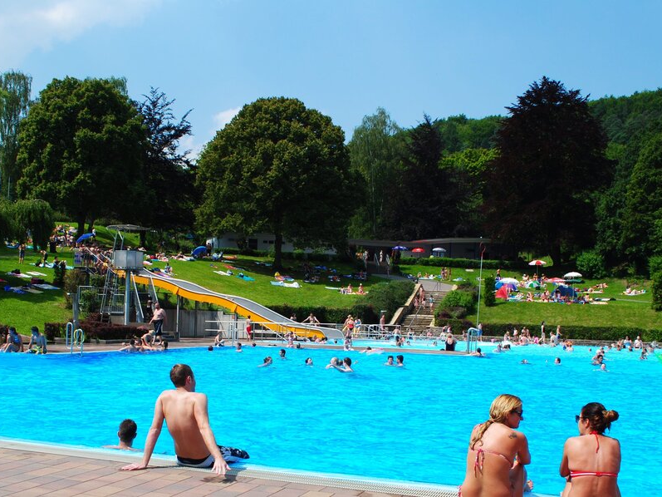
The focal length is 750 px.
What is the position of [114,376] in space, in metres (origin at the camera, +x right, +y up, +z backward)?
(-6.54, -3.85, -22.50)

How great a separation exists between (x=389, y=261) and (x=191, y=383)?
5527 centimetres

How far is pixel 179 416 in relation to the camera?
7.39 m

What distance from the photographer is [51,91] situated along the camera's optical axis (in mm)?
56906

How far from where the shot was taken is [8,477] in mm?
7098

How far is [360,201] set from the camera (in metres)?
60.3

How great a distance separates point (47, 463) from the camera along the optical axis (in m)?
7.78

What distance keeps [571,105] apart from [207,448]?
6422 cm

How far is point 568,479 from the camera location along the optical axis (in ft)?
20.3

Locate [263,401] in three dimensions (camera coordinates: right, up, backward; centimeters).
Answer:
(-182, -414, -2022)

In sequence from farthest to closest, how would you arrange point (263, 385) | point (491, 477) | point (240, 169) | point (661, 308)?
1. point (240, 169)
2. point (661, 308)
3. point (263, 385)
4. point (491, 477)

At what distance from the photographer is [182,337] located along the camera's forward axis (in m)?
35.3

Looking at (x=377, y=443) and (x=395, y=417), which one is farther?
(x=395, y=417)

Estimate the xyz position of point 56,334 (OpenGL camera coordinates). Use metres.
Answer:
(-10.60, -3.31, -28.72)

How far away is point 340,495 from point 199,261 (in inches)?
1900

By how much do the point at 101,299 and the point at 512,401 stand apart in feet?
106

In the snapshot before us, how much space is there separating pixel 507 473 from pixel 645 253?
190 ft

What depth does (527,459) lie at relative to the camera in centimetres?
555

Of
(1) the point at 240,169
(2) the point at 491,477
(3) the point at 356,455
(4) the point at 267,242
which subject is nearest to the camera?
(2) the point at 491,477

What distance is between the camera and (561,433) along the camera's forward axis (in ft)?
57.6

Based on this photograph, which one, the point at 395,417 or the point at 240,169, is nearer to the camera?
the point at 395,417

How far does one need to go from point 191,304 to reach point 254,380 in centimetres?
1783

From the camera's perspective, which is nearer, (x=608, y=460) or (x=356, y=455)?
(x=608, y=460)
